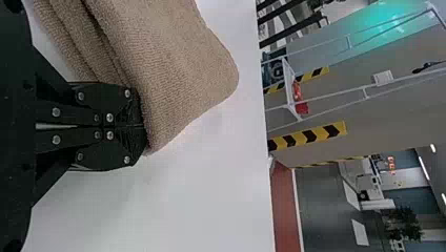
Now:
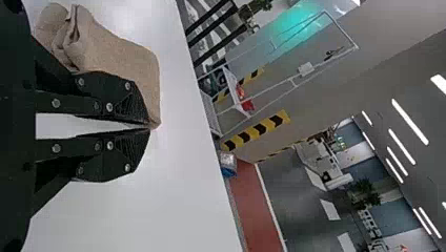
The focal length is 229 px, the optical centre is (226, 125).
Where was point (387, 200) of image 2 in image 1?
[430, 237]
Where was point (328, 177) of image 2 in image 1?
[366, 197]
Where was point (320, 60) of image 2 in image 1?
[406, 71]
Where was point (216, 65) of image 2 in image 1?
[274, 55]
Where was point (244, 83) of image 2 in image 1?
[302, 81]
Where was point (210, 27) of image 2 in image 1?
[276, 12]
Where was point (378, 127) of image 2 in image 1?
[440, 157]
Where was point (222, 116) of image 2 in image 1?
[270, 112]
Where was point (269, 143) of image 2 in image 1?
[315, 153]
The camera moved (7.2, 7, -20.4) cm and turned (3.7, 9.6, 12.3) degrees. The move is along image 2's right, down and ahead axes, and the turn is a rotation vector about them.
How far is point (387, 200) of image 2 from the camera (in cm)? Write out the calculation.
Match in image 1: (430, 237)
Lens distortion: small
Without the rotation = (430, 237) rotated by (-3.7, -9.6, -12.3) degrees = (391, 202)
Disparity in x = 391 - 387 = 4 px, too small to triangulate
Depth by eye ≈ 1164.1 cm
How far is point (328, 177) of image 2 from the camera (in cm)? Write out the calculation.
Match in image 1: (366, 197)
Lens distortion: small
Without the rotation = (366, 197) rotated by (-3.7, -9.6, -12.3) degrees = (332, 181)
Disparity in x = 332 - 328 = 4 px, too small to triangulate
Depth by eye ≈ 842.6 cm
